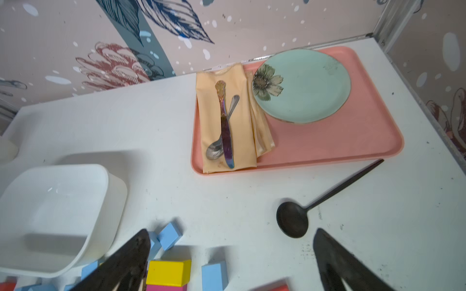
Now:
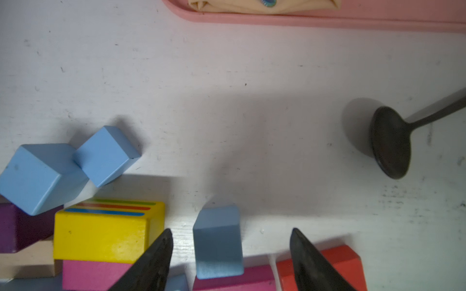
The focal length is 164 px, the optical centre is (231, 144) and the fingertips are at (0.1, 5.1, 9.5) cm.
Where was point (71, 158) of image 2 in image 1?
[156, 237]
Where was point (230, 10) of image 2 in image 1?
[216, 171]
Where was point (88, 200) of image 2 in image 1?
[159, 258]
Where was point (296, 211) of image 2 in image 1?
[256, 262]
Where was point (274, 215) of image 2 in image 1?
[244, 266]
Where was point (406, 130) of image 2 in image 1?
[303, 211]
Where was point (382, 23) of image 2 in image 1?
[280, 167]
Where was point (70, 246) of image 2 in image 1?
[154, 278]
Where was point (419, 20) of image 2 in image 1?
[298, 162]
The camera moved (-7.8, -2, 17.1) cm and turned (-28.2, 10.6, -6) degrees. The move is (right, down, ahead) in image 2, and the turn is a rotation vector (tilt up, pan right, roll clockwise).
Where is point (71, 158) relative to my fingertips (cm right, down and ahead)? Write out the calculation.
Match in image 1: (156, 237)
Lens distortion: small
Corrected for the turn = (156, 237) rotated by (28.2, -10.6, 6) degrees = (123, 143)
Disparity in x = 123 - 71 = 52 px
Pixels from centre = 123 - 231 = -108 px
Depth = (focal length * move right - pixels from centre * move ahead) / disparity = (164 * (-7.8) - (-108) * 17.1) / 52 = (-1279.2 - (-1846.8)) / 52 = 567.6 / 52 = 10.9 cm
Right of the camera = (x - centre x) * depth / focal length = (71 - 231) * 10.9 / 164 = -10.6 cm
Down from the camera = (y - centre y) * depth / focal length = (158 - 144) * 10.9 / 164 = 0.9 cm
From the fingertips = (right, down, depth) - fingertips = (-10.6, 0.9, 10.9) - (0.1, 5.1, 9.5) = (-10.7, -4.2, 1.4) cm
Between the fingers? no
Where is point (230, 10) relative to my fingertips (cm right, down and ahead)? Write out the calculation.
Match in image 1: (216, 171)
Lens distortion: small, but non-square pixels can throw off triangulation
Depth: about 11.4 cm
Right of the camera: about -0.1 cm
Down from the camera: about -8.7 cm
From the fingertips = (right, down, depth) - fingertips = (-0.1, -8.7, 11.4) - (0.1, 5.1, 9.5) = (-0.2, -13.8, 1.9) cm
Between the fingers? no
